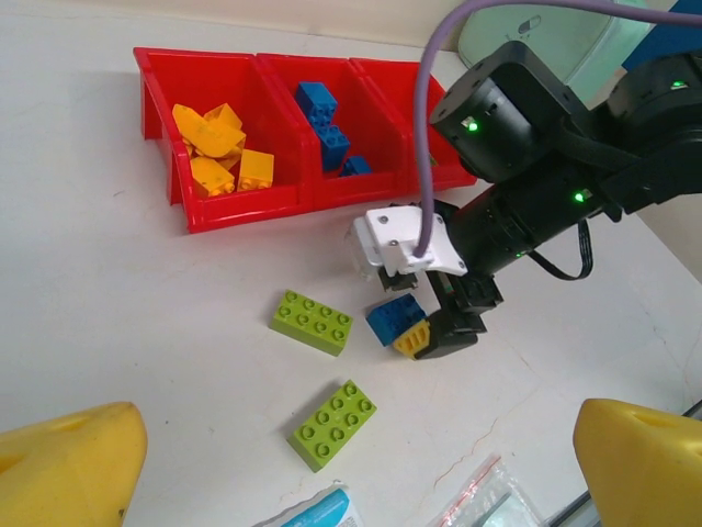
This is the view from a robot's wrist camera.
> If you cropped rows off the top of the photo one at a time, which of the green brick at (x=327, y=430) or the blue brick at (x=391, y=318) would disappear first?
The blue brick
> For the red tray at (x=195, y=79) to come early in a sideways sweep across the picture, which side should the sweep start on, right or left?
Left
